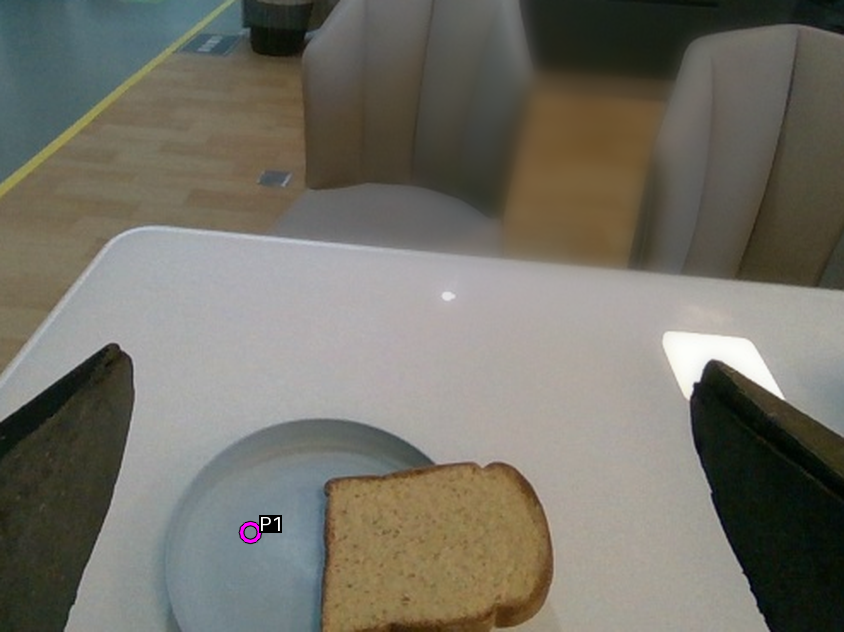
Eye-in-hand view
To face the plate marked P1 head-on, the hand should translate 7.4 cm left and 33.2 cm down.
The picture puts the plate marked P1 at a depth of 45.4 cm.
